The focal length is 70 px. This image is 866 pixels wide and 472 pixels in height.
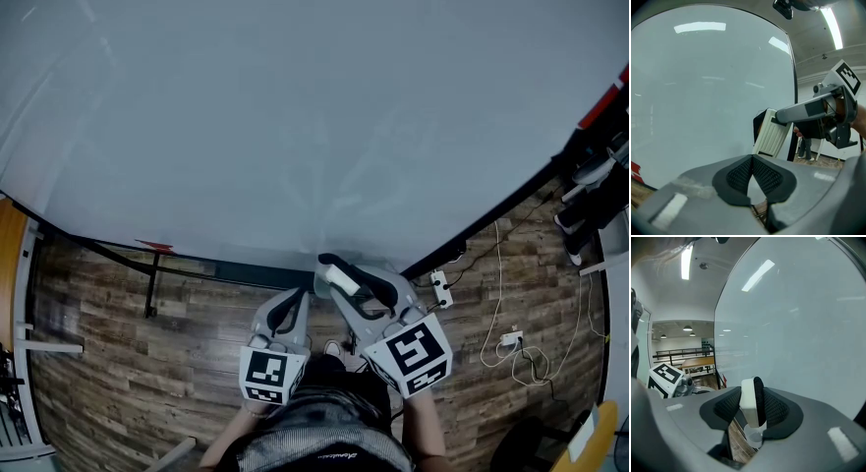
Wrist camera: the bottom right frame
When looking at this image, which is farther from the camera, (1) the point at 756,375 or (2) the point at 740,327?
(2) the point at 740,327

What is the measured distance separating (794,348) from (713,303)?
9.823 feet

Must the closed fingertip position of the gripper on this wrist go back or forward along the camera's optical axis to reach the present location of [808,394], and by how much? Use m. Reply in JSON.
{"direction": "back", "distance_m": 0.023}

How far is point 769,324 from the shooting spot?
5.61 inches

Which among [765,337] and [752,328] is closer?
[765,337]

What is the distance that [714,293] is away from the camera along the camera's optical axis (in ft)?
5.830

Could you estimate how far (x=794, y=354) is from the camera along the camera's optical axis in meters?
0.105

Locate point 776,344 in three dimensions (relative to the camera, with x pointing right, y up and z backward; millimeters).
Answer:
(56, 21, -133)

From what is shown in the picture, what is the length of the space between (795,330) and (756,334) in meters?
0.099

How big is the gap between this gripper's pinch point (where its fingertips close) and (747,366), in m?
0.125

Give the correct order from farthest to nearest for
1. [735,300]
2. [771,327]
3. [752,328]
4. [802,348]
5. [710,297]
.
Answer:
1. [710,297]
2. [735,300]
3. [752,328]
4. [771,327]
5. [802,348]

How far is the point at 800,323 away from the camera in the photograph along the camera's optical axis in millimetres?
89

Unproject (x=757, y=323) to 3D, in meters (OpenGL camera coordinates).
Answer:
(0.023, 0.082, -0.172)

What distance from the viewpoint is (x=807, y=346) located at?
8.5 centimetres

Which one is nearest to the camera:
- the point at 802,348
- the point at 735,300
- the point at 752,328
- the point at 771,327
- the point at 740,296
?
the point at 802,348

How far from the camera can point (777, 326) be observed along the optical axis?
0.410 feet

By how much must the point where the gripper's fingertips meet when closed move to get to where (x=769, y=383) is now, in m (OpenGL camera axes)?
(0.051, -0.021, -0.051)

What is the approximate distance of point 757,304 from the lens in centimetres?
16.2

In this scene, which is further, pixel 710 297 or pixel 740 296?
pixel 710 297

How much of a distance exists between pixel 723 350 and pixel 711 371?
278.8cm

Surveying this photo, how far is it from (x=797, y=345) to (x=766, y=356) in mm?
75

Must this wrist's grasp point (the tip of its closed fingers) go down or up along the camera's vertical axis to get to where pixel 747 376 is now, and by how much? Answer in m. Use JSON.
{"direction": "down", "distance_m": 0.026}

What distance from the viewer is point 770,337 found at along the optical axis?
14.3 cm

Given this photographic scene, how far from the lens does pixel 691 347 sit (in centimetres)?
450.1

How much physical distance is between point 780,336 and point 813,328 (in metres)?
0.059

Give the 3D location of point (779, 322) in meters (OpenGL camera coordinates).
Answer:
(0.060, 0.063, -0.120)
